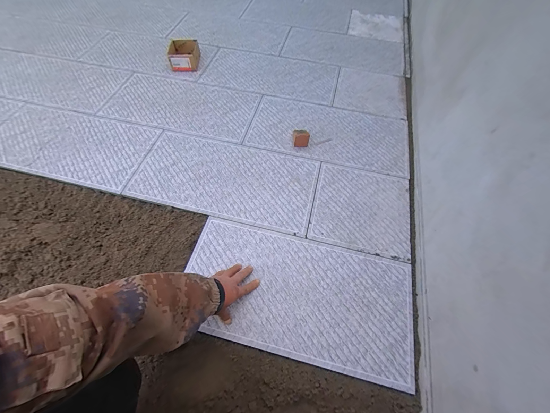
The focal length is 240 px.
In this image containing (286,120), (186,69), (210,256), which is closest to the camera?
(210,256)

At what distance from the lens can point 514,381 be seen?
1.118 feet

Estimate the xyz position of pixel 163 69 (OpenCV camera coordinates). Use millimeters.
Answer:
(-492, -602, 1076)

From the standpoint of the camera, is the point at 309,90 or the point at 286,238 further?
the point at 309,90

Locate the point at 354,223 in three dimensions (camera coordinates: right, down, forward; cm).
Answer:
(24.2, 5.1, 74.2)

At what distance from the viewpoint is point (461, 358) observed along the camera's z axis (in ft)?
1.473

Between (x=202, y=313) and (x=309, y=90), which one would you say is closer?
(x=202, y=313)

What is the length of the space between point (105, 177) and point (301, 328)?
0.757m

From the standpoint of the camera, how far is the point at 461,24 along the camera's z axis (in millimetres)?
756

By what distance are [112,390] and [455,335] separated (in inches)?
25.29

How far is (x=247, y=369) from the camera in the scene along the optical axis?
565mm

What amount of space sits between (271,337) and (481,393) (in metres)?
0.390

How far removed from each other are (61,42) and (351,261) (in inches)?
66.22

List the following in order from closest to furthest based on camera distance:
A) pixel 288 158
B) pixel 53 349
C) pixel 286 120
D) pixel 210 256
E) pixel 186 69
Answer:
pixel 53 349, pixel 210 256, pixel 288 158, pixel 286 120, pixel 186 69

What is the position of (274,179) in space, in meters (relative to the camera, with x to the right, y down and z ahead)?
(-0.002, -0.089, 0.815)

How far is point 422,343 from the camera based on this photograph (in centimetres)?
57.1

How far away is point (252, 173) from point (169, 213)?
292mm

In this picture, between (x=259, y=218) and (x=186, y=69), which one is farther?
(x=186, y=69)

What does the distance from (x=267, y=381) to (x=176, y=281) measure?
1.098 feet

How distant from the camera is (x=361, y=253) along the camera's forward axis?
0.695 meters

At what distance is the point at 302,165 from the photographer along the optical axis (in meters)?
0.849

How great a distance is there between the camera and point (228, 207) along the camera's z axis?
758mm

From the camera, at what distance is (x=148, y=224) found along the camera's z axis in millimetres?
736
